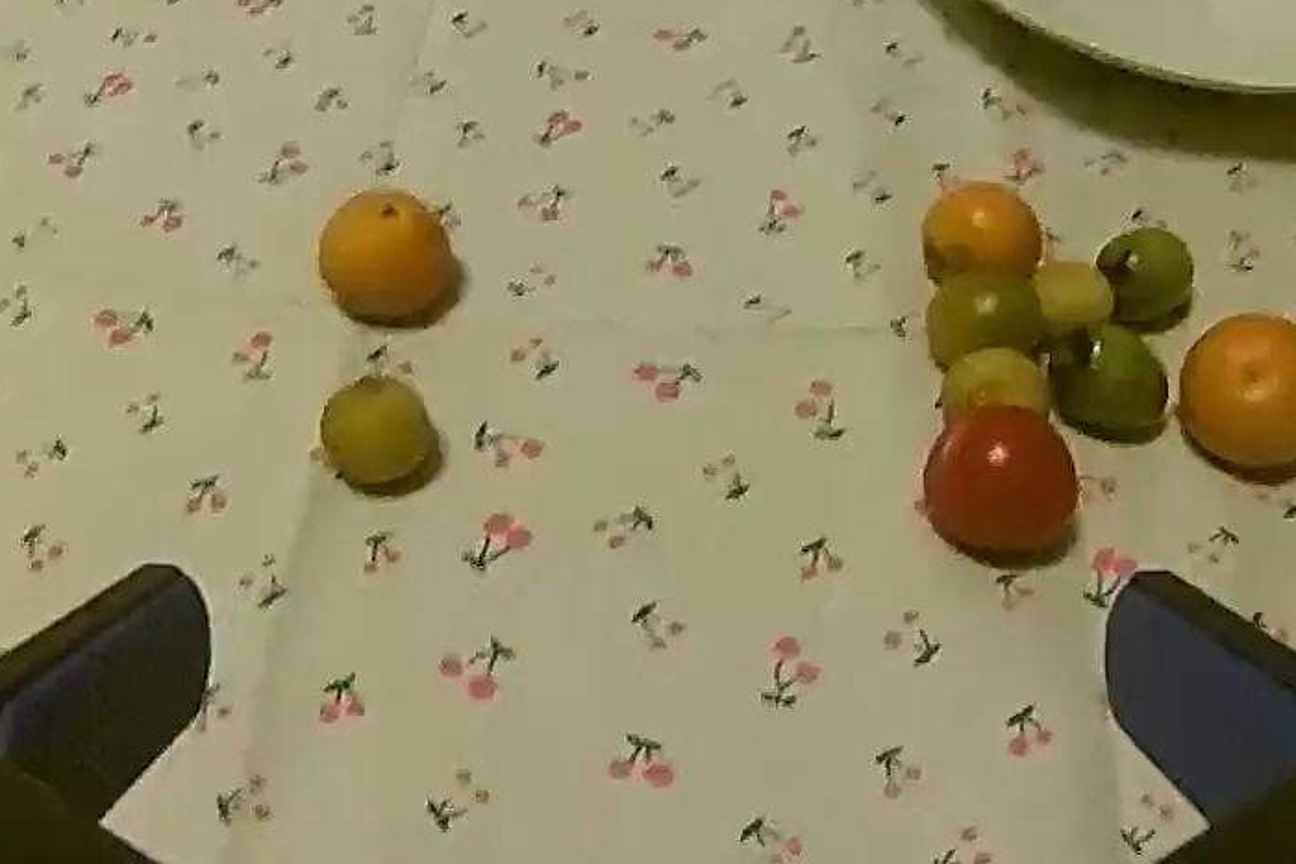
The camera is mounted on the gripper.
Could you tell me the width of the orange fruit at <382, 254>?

~3.4 cm

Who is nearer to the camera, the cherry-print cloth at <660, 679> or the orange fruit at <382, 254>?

the cherry-print cloth

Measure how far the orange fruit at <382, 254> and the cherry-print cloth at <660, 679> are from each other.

~13.4 cm

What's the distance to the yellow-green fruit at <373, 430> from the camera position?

~32.3 cm

